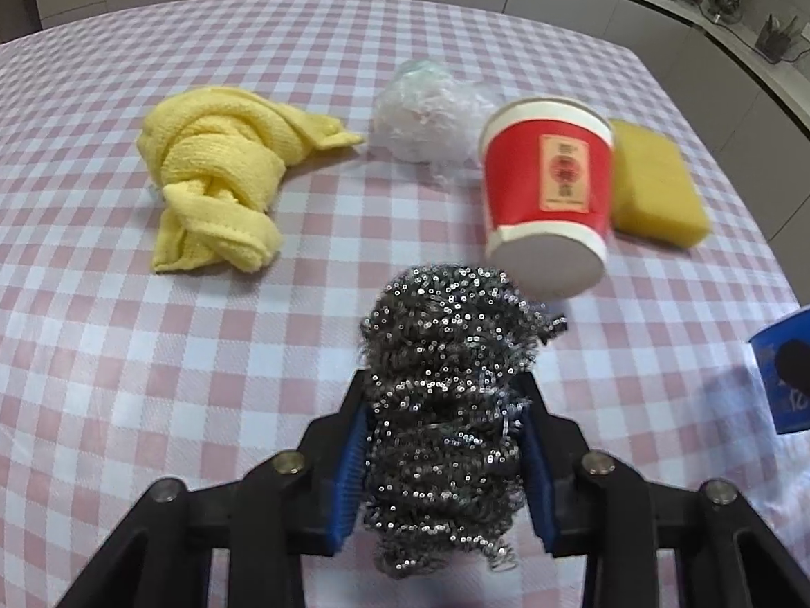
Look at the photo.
Trimming one side off the image so that the red cup is cut out, which side goes, the left or right? right
Would a gripper entering from the right border of the photo reach the red cup sooner than one entering from the left border? yes
